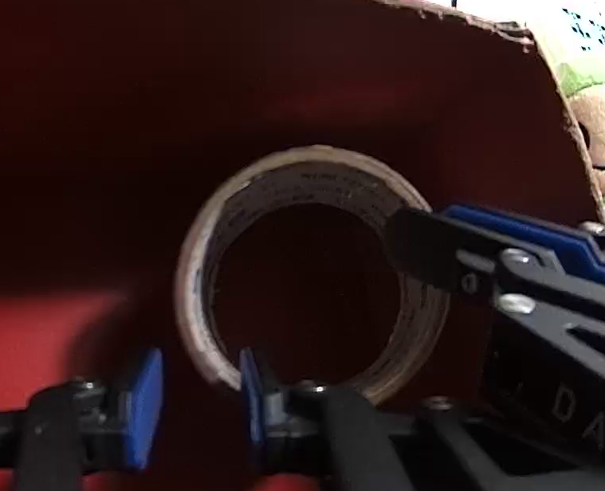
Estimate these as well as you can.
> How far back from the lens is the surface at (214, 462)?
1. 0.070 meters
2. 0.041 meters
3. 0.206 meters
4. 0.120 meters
3
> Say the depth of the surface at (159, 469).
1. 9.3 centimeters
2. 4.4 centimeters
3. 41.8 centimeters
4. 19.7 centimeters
4
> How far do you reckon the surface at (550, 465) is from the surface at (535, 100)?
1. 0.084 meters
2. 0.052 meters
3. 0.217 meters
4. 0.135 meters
4
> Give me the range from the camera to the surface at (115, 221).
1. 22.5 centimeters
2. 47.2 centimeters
1
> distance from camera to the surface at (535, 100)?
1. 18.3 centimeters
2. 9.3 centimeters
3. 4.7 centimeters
1
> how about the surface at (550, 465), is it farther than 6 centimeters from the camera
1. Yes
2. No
1
